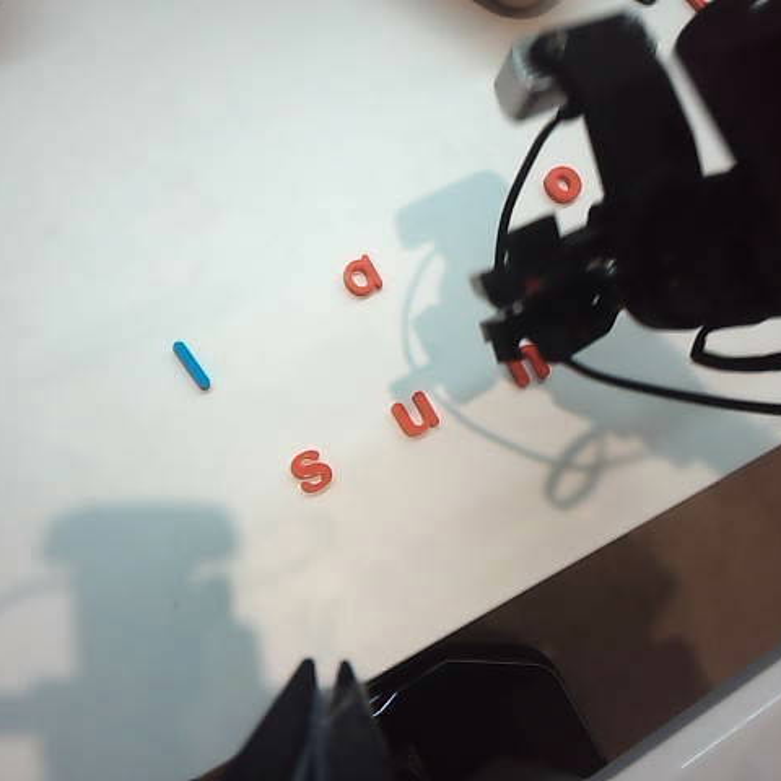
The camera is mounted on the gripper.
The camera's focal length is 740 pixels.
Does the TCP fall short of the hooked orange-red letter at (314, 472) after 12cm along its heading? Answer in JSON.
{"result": true}
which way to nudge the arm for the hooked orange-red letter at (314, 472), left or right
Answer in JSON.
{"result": "left"}
